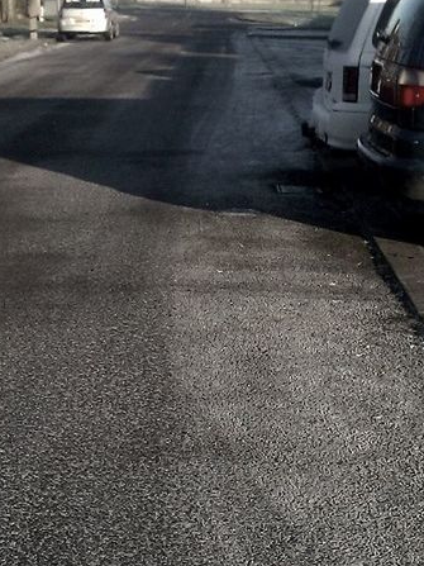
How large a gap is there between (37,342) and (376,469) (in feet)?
7.32

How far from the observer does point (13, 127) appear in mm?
16291

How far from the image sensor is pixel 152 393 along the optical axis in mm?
5476

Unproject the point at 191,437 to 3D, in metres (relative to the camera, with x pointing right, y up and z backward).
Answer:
(-0.08, -0.59, -4.95)

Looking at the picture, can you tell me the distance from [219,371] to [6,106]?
1419cm

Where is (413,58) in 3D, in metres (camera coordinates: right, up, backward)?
(1.21, 1.35, -7.63)

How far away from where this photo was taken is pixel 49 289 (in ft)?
24.3

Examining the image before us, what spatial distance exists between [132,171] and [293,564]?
28.1 ft

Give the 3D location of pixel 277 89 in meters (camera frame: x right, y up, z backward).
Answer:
(1.15, 3.39, -22.24)

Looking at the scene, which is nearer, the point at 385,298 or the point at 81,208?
the point at 385,298

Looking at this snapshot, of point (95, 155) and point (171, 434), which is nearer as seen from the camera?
point (171, 434)

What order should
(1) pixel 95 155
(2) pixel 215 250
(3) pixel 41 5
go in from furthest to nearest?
1. (3) pixel 41 5
2. (1) pixel 95 155
3. (2) pixel 215 250

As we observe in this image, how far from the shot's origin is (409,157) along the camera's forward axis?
7672 mm

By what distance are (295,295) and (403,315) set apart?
0.72 meters

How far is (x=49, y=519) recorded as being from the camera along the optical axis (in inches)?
166

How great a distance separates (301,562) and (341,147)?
699cm

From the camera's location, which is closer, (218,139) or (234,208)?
(234,208)

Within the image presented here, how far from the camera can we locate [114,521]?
4198 mm

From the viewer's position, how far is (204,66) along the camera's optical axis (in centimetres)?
2901

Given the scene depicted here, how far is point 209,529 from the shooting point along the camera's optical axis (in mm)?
4133

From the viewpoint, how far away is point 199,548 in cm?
400

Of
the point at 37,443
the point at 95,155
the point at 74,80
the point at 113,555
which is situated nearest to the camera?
the point at 113,555

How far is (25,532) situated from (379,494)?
120cm
